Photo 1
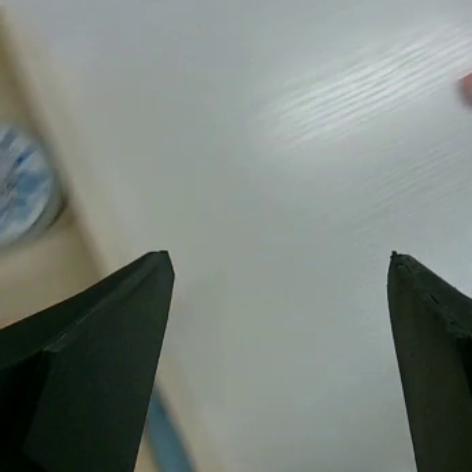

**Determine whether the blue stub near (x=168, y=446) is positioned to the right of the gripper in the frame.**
no

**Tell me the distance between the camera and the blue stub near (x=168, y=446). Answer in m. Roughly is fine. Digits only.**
0.33

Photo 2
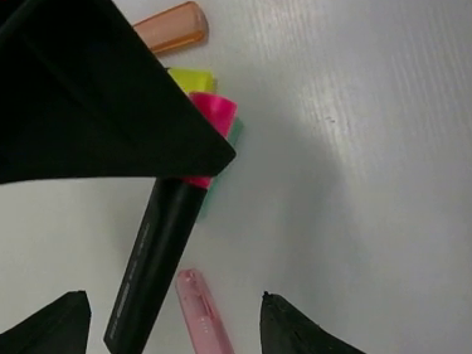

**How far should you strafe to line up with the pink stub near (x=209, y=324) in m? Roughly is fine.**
0.02 right

